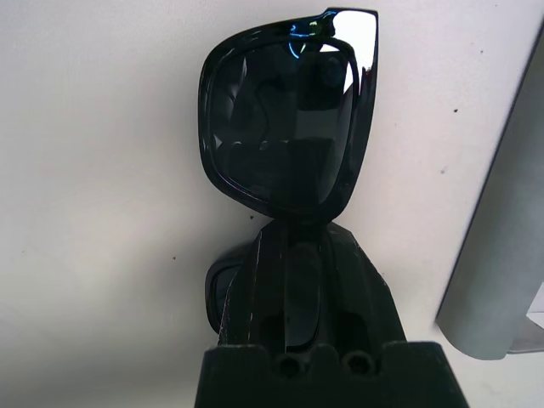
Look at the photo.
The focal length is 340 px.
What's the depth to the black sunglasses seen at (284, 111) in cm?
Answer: 10.2 cm
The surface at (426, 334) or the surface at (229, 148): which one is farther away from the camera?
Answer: the surface at (426, 334)
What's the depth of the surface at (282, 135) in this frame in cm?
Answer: 10.4 cm
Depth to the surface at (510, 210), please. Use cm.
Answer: 13.5 cm
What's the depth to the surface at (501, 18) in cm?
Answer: 11.8 cm
